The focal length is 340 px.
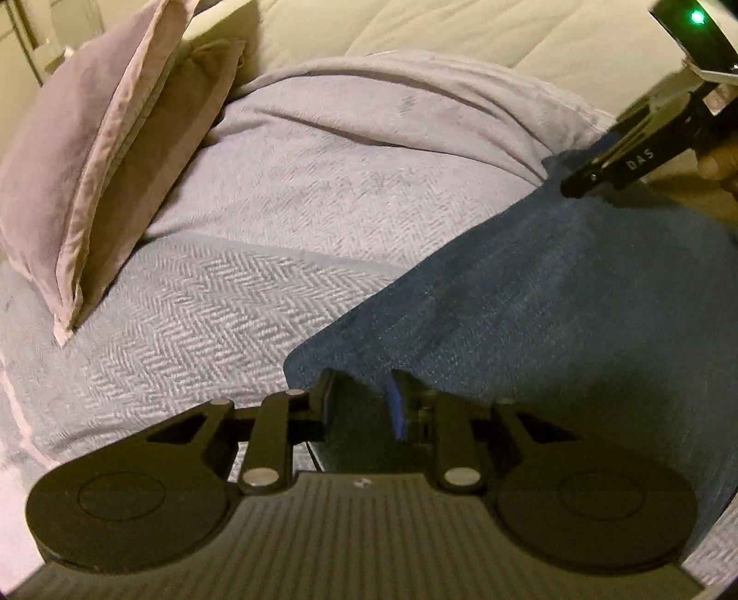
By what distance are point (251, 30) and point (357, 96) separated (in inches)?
9.08

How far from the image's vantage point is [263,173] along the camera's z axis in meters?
0.308

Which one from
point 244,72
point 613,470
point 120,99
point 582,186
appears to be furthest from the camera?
point 244,72

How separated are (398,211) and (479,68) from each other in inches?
6.71

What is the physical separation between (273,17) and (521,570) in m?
0.522

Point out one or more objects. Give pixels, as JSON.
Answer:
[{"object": "pale herringbone blanket", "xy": [222, 305]}, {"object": "folded dark blue garment", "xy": [554, 296]}]

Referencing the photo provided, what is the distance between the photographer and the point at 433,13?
0.264 metres

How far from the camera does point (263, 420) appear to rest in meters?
0.083

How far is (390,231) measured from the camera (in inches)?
9.51

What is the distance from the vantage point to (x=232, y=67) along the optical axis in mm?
347

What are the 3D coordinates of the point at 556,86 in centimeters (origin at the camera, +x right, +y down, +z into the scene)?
(17.4, -19.7, 23.7)

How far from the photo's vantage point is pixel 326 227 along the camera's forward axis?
0.258 meters

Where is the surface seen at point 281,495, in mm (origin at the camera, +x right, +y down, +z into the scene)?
(-16, 37, 57)

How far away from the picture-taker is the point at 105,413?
21.2 centimetres

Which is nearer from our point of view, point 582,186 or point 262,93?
point 582,186

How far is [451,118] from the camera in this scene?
25.7 cm

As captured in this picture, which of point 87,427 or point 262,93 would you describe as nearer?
point 87,427

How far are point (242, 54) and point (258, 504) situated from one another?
49.4 cm
